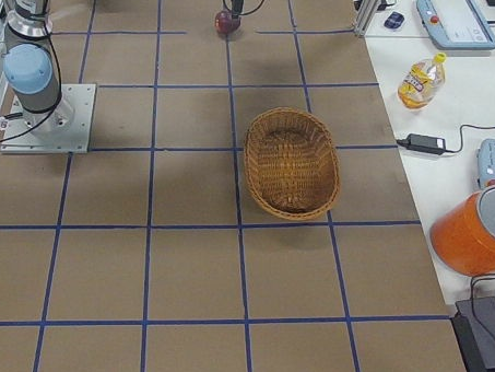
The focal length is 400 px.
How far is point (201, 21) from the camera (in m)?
1.449
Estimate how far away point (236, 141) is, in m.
1.191
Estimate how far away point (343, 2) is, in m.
1.495
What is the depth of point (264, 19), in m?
1.450
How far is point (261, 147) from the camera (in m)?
1.162
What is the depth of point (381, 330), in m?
0.932
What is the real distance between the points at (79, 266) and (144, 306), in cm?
19.6
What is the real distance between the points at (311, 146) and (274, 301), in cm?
45.2
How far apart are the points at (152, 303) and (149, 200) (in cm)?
27.2
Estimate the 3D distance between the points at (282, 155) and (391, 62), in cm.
64.9
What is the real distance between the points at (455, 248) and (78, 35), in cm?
131.1
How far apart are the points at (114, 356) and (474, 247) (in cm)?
88.5
